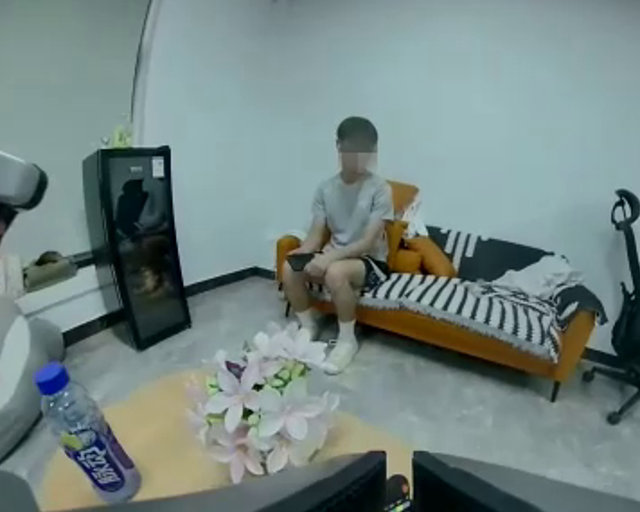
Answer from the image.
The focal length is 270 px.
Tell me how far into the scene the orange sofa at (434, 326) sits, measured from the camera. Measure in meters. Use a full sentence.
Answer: The depth of the orange sofa at (434, 326) is 1.13m.
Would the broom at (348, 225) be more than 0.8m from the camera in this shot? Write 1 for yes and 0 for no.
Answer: I can't find the broom in this picture.
